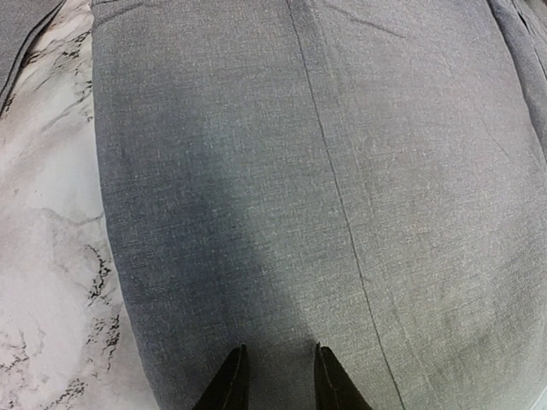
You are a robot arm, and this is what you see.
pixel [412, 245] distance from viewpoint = 11 centimetres
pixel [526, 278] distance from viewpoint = 14 centimetres
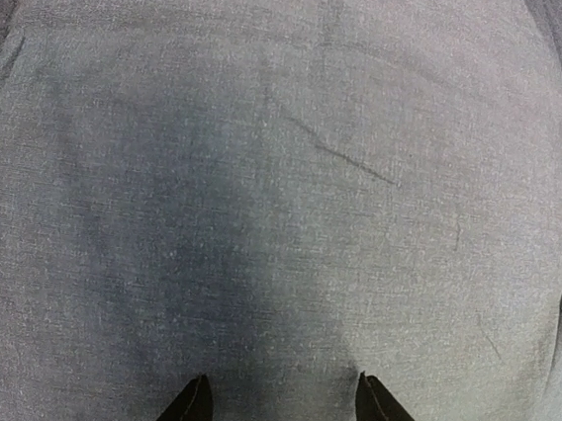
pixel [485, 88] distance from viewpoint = 12 centimetres
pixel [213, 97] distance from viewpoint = 10 centimetres
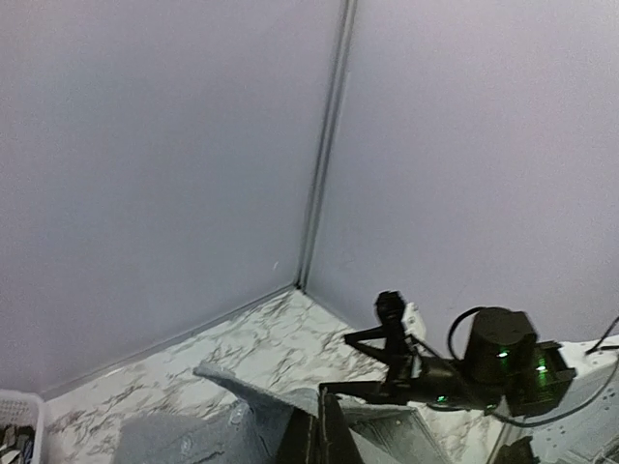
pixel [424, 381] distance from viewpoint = 31 centimetres
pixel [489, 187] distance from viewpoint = 59 centimetres
